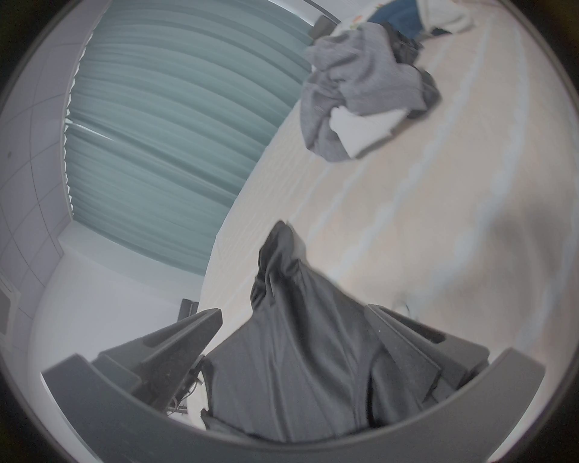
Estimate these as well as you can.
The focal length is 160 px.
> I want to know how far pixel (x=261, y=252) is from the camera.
Approx. 277 mm.
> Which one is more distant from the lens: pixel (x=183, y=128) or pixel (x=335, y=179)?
Pixel (x=183, y=128).
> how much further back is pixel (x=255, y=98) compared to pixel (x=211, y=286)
Approx. 264 mm.
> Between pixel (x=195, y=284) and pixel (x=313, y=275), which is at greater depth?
Pixel (x=195, y=284).
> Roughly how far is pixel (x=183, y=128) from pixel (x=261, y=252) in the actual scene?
Approx. 1463 mm.
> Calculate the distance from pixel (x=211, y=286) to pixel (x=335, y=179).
Approx. 790 mm.
